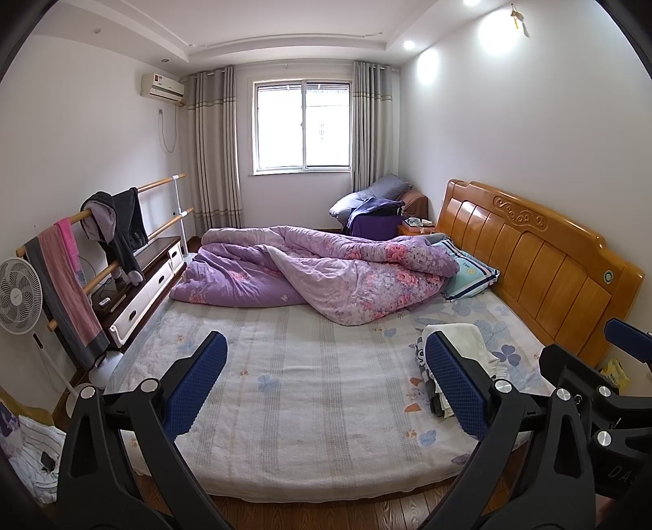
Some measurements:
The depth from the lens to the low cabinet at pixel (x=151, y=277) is one hundred eighty-one centimetres.
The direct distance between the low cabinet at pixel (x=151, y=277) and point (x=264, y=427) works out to one hundred eighty-three centimetres.
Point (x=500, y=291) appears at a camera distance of one hundred nineteen centimetres.
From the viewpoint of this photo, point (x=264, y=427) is sixty-two centimetres away.
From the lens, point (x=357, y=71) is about two hundred fifty-five centimetres away.
